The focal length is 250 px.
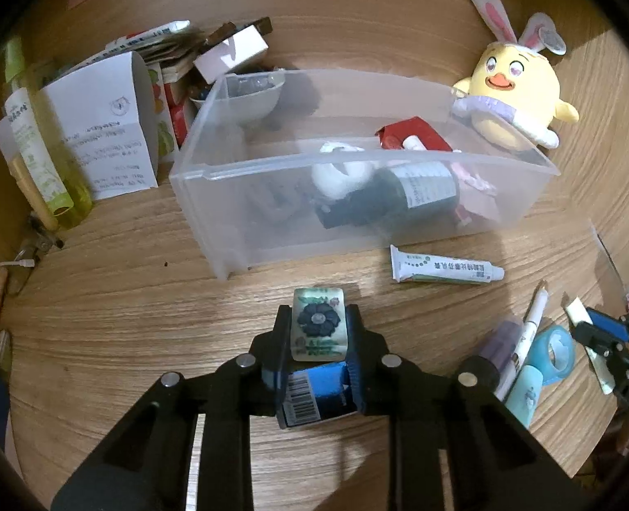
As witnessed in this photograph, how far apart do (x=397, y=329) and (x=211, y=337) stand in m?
0.101

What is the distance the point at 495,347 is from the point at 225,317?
0.147m

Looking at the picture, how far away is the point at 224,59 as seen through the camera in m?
0.182

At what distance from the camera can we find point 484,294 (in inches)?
5.59

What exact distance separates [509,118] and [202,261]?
0.359 m

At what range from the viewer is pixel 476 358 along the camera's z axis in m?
0.100

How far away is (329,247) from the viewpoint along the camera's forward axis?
149mm

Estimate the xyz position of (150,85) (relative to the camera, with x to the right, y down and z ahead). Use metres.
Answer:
(-0.147, -0.150, 0.150)

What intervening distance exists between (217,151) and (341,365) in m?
0.135

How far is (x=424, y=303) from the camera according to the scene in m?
0.139

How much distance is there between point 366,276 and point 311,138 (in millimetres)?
166

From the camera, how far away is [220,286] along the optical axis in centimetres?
14.3

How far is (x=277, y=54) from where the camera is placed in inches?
9.64

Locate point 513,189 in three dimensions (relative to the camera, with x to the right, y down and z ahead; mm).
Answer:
(139, -45, 131)

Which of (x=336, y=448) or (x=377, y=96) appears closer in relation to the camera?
(x=336, y=448)

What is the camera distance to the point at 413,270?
14.1 cm

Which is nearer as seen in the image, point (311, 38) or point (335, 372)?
point (335, 372)

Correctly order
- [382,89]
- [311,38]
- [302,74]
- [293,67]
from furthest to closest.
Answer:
[293,67], [311,38], [382,89], [302,74]

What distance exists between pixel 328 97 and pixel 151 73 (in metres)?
0.172

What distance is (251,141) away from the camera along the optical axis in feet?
0.758

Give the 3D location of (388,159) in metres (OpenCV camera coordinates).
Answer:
(0.031, -0.040, 0.097)

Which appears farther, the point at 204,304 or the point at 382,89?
the point at 382,89

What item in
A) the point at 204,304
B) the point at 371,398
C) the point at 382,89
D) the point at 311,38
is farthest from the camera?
the point at 311,38
